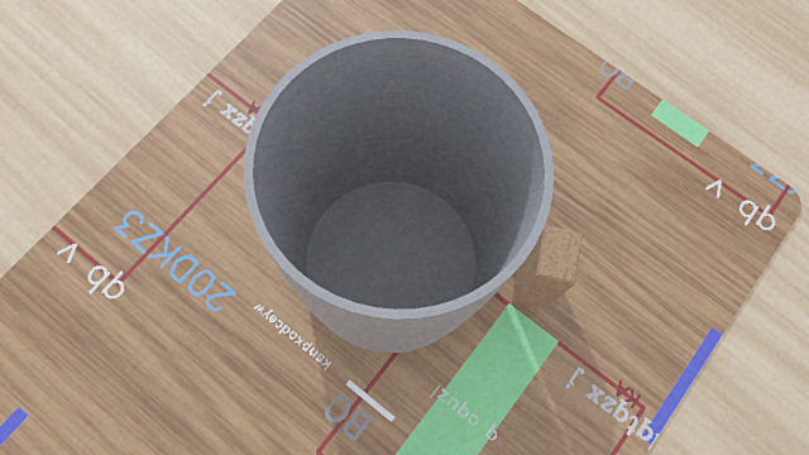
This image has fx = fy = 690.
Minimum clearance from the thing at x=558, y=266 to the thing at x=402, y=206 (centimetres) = 1.3 cm
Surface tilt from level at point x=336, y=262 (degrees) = 0 degrees
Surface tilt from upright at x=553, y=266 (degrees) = 90 degrees
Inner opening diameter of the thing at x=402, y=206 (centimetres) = 8.6 cm
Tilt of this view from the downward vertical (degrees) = 17 degrees
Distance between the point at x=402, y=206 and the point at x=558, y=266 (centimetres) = 8.4 cm
